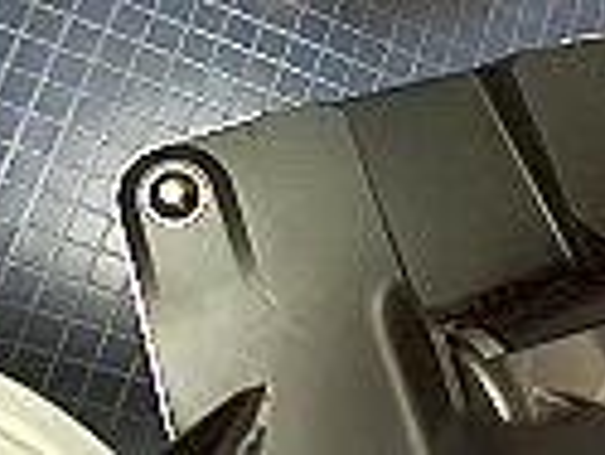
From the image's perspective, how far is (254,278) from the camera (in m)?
0.392

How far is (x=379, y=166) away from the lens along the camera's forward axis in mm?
466

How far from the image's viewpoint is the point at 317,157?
1.378 ft

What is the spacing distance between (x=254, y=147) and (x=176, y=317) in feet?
0.556

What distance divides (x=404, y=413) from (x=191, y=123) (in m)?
0.493

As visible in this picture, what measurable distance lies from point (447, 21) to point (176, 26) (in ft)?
1.437

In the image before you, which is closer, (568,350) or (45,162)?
(568,350)

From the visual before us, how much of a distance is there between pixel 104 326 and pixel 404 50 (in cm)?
63.0

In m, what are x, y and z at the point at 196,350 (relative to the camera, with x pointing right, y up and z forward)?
(-0.091, -0.106, 0.376)

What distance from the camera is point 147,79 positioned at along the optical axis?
0.652m

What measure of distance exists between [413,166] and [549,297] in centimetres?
18.9

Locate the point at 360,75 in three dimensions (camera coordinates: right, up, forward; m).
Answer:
(0.094, 0.244, 0.698)

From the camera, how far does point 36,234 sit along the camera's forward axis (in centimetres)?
62.7

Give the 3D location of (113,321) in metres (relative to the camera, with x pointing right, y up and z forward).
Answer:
(-0.273, -0.138, 0.642)

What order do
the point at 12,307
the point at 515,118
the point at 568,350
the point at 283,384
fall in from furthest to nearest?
the point at 12,307
the point at 515,118
the point at 283,384
the point at 568,350

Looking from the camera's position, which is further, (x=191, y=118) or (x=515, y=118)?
(x=191, y=118)

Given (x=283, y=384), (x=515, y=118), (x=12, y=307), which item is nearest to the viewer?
(x=283, y=384)

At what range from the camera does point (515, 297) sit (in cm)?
43.3

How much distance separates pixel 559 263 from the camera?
45.3 centimetres

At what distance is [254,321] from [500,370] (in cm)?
20.5

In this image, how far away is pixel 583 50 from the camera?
1.588 ft

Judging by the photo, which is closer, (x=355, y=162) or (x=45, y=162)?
(x=355, y=162)

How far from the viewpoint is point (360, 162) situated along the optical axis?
422 millimetres
